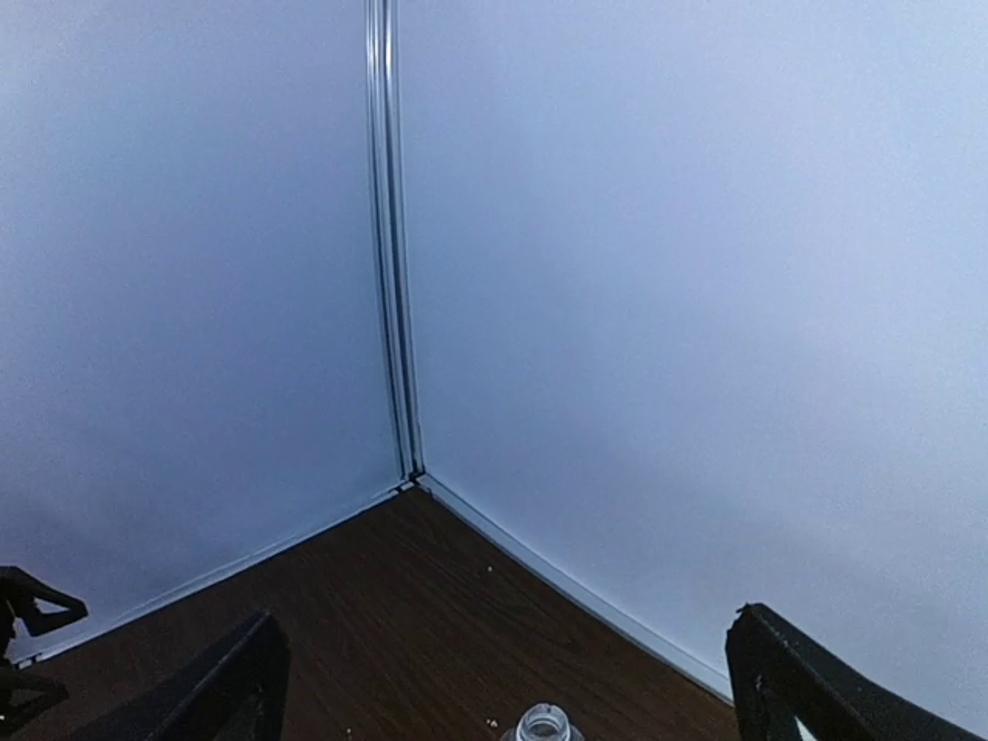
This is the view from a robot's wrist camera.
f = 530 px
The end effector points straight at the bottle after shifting 19 mm to the right and 210 mm down.
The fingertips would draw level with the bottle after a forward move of 93 mm.
